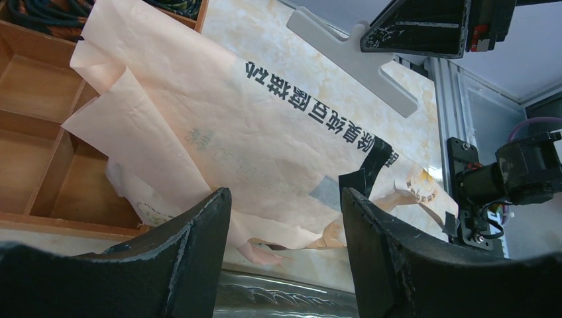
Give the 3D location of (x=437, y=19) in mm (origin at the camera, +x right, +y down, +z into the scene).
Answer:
(110, -101, 205)

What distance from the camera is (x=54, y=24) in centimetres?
26.2

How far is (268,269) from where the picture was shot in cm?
32.2

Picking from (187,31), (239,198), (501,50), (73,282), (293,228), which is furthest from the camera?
(501,50)

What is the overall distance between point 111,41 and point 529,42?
2.524 feet

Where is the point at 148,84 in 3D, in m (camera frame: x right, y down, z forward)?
(-0.052, -0.028, 0.108)

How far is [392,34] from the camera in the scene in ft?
0.748

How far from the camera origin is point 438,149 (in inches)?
20.58

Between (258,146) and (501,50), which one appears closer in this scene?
(258,146)

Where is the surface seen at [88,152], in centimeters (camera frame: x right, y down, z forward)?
(-20.1, -0.6, 28.8)

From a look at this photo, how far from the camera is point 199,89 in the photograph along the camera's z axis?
4.59 inches

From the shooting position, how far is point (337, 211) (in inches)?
7.39

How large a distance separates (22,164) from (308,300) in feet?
0.948

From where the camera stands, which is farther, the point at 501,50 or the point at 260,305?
the point at 501,50

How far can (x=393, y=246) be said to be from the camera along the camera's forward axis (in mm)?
80

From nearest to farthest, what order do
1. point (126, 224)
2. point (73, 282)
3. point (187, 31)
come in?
point (73, 282)
point (187, 31)
point (126, 224)

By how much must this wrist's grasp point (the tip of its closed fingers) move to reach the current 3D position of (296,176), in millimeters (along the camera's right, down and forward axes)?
(6, -10, 7)

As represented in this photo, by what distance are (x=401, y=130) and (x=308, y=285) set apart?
1.050 ft

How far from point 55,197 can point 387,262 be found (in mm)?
300

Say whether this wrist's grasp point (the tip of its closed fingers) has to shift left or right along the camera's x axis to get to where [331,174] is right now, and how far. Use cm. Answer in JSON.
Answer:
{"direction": "right", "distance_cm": 2.7}

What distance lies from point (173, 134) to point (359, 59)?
0.661 feet

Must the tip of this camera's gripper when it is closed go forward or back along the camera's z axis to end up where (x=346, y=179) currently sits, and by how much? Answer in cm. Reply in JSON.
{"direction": "forward", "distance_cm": 2.3}

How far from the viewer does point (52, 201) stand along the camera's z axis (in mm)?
256

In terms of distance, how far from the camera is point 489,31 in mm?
188

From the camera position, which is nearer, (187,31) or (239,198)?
(187,31)

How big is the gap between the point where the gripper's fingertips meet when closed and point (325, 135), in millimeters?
38

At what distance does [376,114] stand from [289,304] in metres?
0.355
